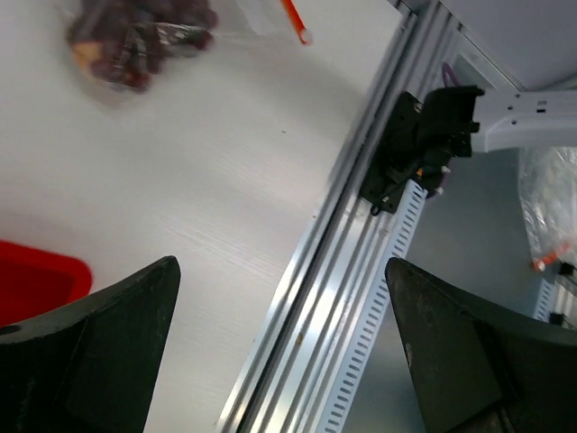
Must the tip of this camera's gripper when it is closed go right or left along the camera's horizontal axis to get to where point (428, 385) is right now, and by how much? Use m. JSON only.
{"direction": "right", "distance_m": 0.045}

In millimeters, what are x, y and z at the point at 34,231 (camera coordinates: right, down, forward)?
(-261, 12, 355)

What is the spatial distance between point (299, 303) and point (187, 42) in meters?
0.360

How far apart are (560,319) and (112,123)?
2.765ft

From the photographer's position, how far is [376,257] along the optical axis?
529 millimetres

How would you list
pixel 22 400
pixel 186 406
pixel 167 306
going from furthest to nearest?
pixel 186 406 > pixel 167 306 > pixel 22 400

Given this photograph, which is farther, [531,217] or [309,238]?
[531,217]

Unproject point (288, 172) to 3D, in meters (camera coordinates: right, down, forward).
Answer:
(-0.002, -0.064, 0.482)

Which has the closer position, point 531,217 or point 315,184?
point 315,184

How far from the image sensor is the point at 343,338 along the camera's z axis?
493 millimetres

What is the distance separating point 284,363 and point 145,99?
368mm

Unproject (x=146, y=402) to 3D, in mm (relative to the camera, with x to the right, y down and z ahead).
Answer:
(-47, 59, 113)

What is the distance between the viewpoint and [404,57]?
0.597 metres

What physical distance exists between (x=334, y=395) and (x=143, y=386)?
428 millimetres

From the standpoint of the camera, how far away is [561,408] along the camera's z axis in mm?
60

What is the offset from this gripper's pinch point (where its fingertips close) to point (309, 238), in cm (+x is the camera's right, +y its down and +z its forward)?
(2.9, 0.7, 33.8)

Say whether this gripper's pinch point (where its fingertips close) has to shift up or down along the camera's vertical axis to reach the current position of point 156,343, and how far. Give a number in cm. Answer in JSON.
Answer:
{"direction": "down", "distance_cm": 2.3}

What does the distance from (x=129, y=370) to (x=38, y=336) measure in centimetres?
3.9

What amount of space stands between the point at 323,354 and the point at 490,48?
649mm

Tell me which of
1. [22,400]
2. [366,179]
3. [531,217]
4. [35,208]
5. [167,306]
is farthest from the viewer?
[531,217]

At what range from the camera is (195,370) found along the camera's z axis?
0.407 metres

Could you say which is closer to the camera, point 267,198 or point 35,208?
point 35,208

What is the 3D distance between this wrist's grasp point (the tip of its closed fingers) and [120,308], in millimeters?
71

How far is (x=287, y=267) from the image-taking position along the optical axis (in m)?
0.468

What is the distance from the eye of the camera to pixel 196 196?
1.402 feet

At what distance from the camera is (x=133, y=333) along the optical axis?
102 mm

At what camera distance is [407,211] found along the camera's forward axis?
563 mm
